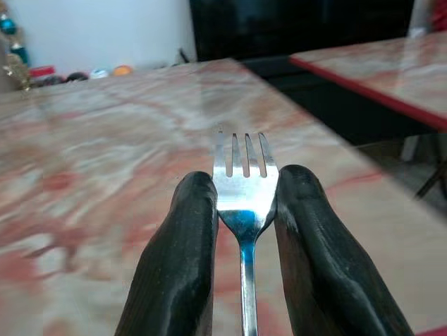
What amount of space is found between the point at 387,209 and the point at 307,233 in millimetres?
216

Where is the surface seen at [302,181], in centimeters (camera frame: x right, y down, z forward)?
(2.4, 0.4, 8.7)

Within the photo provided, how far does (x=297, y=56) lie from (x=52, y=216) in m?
0.81

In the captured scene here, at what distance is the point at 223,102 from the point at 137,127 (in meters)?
0.16

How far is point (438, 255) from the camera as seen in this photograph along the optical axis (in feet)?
0.66

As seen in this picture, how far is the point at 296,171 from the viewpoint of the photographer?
0.09m

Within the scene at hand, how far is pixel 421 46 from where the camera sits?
0.84 m

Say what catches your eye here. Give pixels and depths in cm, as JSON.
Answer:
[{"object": "steel fork", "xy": [241, 176], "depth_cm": 10.7}]

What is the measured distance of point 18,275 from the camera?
0.24m

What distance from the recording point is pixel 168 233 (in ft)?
0.22

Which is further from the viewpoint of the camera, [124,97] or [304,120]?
[124,97]

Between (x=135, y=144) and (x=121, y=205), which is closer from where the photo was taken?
(x=121, y=205)

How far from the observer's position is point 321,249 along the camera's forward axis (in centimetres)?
6.3

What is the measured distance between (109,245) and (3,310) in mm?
82

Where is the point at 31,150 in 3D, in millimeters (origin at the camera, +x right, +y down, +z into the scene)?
(-310, -28, 462)

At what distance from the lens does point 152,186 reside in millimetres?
324

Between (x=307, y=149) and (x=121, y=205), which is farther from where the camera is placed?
(x=307, y=149)

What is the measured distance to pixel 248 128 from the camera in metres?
0.41
